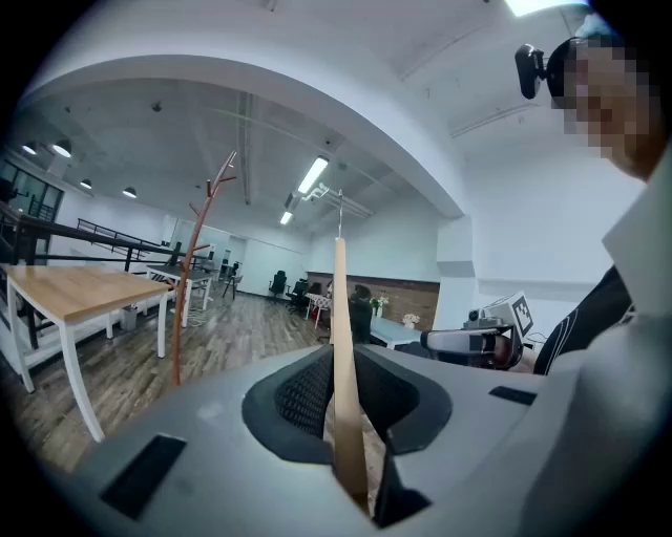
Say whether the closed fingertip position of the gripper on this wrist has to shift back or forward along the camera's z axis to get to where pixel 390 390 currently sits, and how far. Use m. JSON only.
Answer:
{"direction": "back", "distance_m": 0.042}

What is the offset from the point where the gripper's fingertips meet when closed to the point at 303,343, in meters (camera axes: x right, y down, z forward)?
(-0.628, 1.276, 2.455)

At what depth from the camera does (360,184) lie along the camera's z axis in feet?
9.46

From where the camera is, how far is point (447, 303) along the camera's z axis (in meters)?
1.52

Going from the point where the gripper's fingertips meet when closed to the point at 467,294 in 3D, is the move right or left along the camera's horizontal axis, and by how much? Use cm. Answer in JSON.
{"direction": "right", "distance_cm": 129.5}

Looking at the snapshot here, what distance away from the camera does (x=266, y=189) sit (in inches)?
159.64

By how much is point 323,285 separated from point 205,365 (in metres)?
3.75

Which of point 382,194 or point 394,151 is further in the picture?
point 382,194

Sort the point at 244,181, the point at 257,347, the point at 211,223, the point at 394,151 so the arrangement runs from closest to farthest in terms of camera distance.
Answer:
the point at 394,151
the point at 257,347
the point at 244,181
the point at 211,223

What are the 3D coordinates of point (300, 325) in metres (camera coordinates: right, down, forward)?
(-0.909, 1.371, 3.528)

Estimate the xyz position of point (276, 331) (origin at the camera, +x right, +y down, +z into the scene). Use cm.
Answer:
(-118.6, 122.2, 274.9)

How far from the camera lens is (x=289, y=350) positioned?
2.15 meters

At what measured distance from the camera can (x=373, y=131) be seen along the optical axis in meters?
0.83

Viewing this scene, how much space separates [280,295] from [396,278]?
474.6 centimetres

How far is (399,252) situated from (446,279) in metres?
0.95

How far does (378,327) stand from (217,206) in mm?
6401

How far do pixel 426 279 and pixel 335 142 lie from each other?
2.51 meters

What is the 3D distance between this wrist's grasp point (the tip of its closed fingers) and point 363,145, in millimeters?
1271

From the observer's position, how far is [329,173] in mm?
2791

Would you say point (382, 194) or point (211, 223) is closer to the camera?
point (382, 194)

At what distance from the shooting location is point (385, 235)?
277.4 cm

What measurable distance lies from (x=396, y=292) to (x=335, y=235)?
9.243 ft

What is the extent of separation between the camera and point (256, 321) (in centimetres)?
299.6

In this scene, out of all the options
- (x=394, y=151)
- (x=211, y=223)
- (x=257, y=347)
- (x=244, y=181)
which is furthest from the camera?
(x=211, y=223)

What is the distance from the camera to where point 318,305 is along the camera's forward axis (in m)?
3.51

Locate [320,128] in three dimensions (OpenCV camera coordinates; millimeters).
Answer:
(-287, -2113, 1943)

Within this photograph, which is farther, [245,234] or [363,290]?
[245,234]
